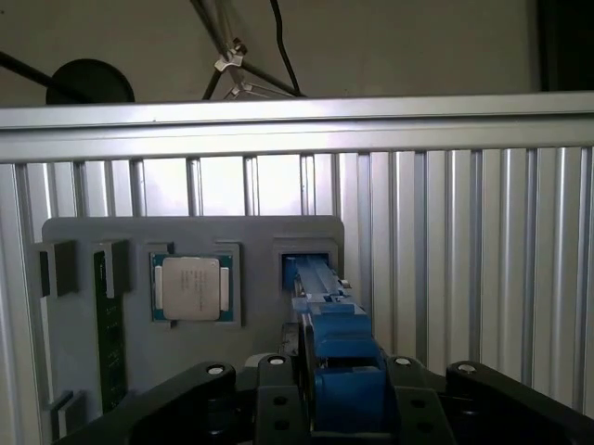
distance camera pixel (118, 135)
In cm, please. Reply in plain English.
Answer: The distance between the lens and pixel (118, 135) is 25.3 centimeters.
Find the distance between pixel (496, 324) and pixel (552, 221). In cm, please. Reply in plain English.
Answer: Straight-line distance, pixel (496, 324) to pixel (552, 221): 8.6 centimeters.
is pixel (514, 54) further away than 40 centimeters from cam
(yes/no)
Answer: yes
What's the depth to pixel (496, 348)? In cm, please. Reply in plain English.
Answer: The depth of pixel (496, 348) is 26.8 centimeters.
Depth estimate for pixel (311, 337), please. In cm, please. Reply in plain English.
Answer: Pixel (311, 337) lies at roughly 13.1 centimeters from the camera.
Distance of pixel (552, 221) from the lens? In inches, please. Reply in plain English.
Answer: Looking through the camera, pixel (552, 221) is about 10.4 inches away.
